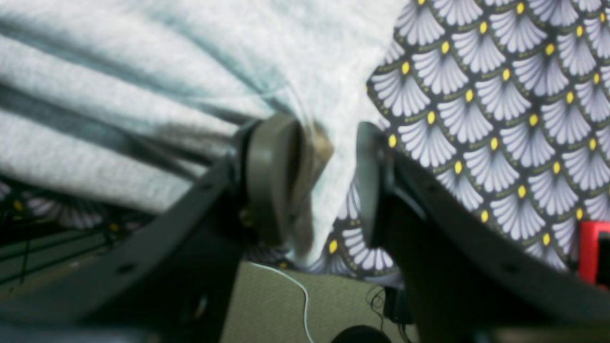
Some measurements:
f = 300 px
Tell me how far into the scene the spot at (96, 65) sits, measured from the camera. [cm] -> The camera sees the spot at (96, 65) at a depth of 12 cm.
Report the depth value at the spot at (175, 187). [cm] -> The spot at (175, 187) appears at a camera distance of 11 cm.
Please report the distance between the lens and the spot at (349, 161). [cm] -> In camera coordinates, the spot at (349, 161) has a depth of 13 cm.
